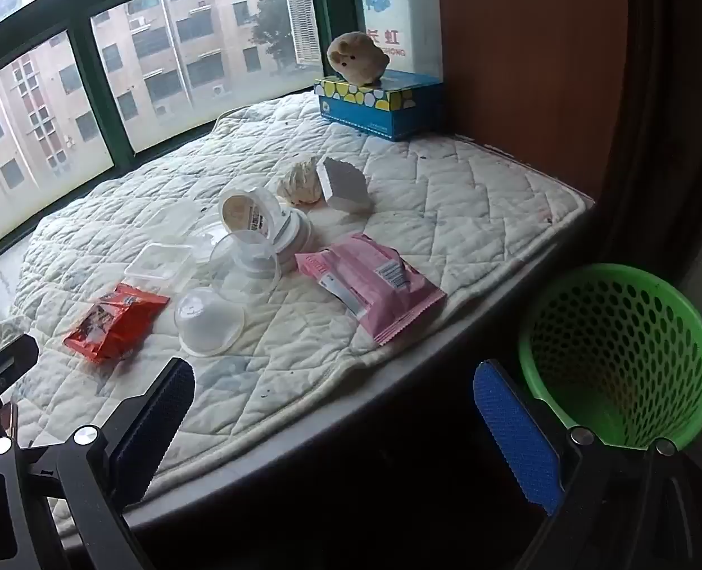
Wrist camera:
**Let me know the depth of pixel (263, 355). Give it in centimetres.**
28 centimetres

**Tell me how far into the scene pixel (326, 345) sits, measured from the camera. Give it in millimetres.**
271 millimetres

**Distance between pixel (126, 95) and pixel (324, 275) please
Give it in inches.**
28 inches

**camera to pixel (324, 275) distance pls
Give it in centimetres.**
30 centimetres

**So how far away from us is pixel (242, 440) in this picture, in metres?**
0.23 metres

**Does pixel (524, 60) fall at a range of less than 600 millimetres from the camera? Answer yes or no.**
yes

